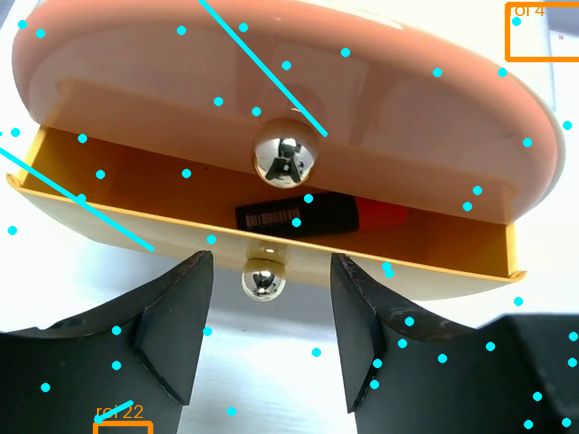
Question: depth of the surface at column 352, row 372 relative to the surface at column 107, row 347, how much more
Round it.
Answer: 3cm

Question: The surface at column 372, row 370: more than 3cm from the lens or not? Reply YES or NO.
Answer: YES

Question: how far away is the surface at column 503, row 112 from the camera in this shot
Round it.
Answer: 9cm

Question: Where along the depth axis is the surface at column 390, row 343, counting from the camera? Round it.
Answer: 6cm

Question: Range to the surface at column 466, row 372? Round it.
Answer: 4cm

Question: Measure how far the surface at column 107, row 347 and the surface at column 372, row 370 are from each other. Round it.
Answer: 5cm

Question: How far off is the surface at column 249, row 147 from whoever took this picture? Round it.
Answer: 13cm

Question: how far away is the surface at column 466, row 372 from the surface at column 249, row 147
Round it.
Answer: 10cm

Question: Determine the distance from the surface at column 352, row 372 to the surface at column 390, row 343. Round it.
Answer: 4cm

